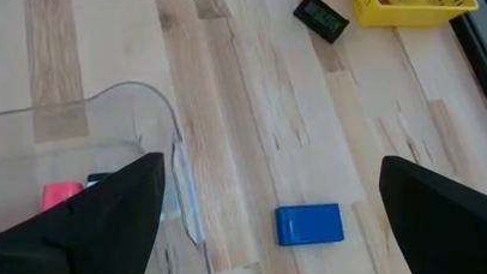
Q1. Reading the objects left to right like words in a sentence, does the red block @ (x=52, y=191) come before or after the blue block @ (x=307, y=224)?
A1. before

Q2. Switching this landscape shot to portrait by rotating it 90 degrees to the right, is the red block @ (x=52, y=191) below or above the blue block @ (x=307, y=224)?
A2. above

